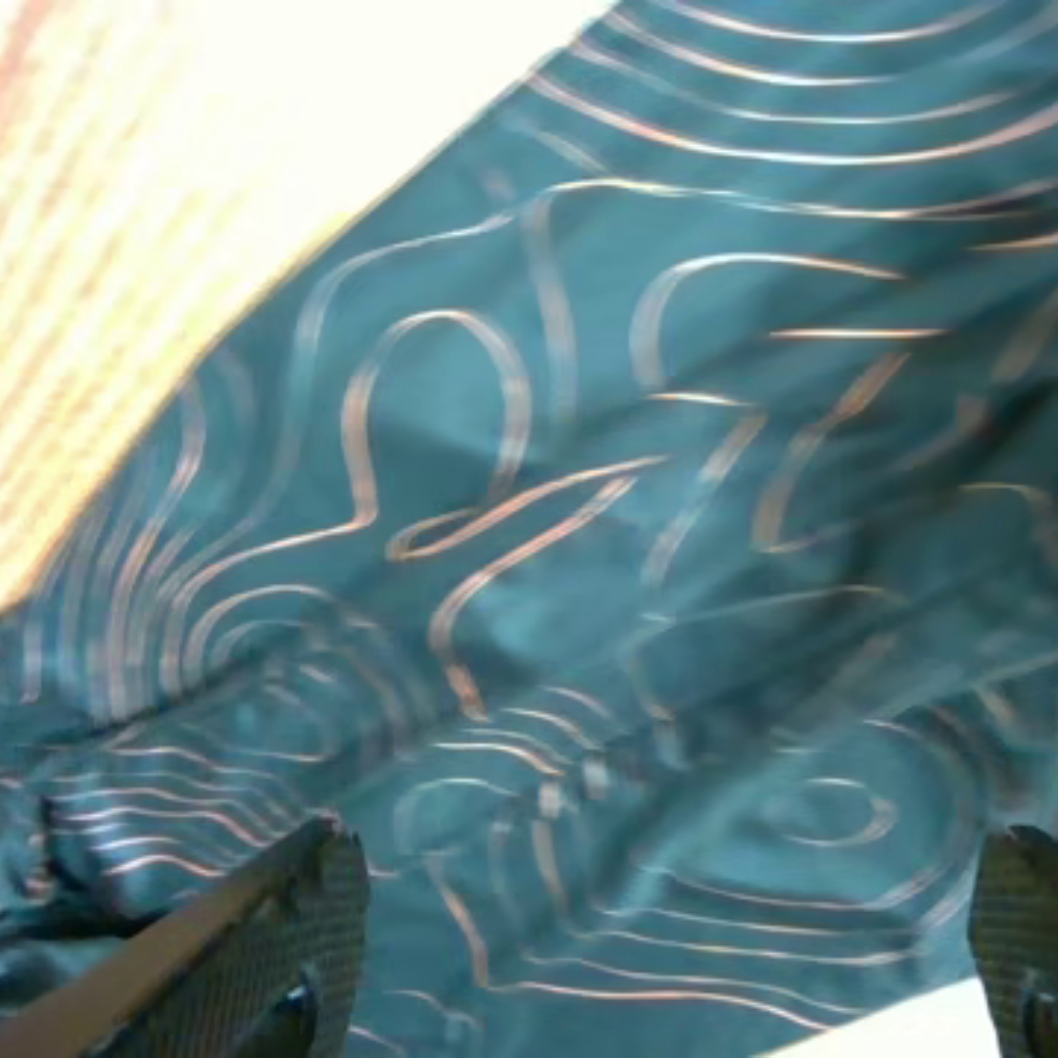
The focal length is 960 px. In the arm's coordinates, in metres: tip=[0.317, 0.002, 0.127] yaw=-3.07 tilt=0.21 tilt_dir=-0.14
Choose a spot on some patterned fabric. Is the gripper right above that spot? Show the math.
Patterned fabric: at (697, 545)
Spot straight below the gripper: (787, 479)
Gap right in the picture: about -0.019 m
Gap up in the picture: about -0.018 m
Picture right, in the arm's axes = (cos(yaw), sin(yaw)) = (cos(-3.07), sin(-3.07)) = (-0.997, -0.072)
Picture up, in the arm's axes = (-sin(yaw), cos(yaw)) = (0.072, -0.997)
Move = gap right * picture right + gap up * picture up = -0.019 * (-0.997, -0.072) + (-0.018) * (0.072, -0.997) = (0.018, 0.019) m
Target = tip + move = (0.317, 0.002) + (0.018, 0.019) = (0.335, 0.021) m
Length of the move = sqrt(0.018^2 + 0.019^2) = 0.026 m
Lined up (within 0.02 m)? 0.026 >= 0.02, so no
